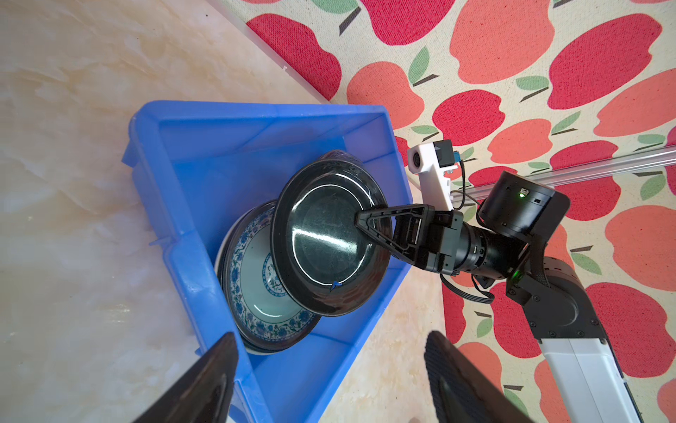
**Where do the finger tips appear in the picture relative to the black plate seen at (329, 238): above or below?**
Below

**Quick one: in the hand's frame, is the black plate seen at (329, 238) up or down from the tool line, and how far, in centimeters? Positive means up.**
-5.6

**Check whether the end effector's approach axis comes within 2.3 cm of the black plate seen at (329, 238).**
No

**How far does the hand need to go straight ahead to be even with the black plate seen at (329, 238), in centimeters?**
15.5

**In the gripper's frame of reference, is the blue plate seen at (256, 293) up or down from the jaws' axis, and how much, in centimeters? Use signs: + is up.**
-9.9

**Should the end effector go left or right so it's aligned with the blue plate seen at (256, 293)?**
left

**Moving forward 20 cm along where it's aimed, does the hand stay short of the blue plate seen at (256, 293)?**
No

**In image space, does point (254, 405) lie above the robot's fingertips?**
No

